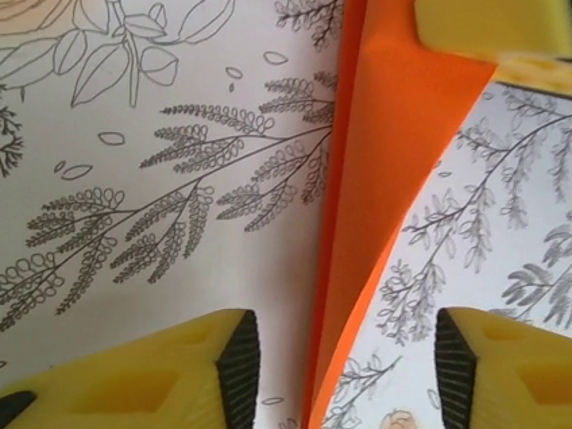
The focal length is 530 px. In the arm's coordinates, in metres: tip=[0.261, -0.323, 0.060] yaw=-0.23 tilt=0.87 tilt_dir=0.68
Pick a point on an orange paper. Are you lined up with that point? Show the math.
Orange paper: at (381, 138)
Spot straight below the gripper: (242, 308)
Gap right in the image ≈ 0.026 m
Gap up in the image ≈ 0.041 m
Image right, in the arm's axes = (cos(yaw), sin(yaw)) = (cos(-0.23), sin(-0.23)) = (0.974, -0.228)
Image up, in the arm's axes = (-sin(yaw), cos(yaw)) = (0.228, 0.974)
Move = gap right * image right + gap up * image up = 0.026 * (0.974, -0.228) + 0.041 * (0.228, 0.974) = (0.035, 0.034) m
Target = tip + move = (0.261, -0.323) + (0.035, 0.034) = (0.296, -0.289) m
Distance to move = sqrt(0.035^2 + 0.034^2) = 0.049 m
Lined up (within 0.02 m)? 0.049 >= 0.02, so no
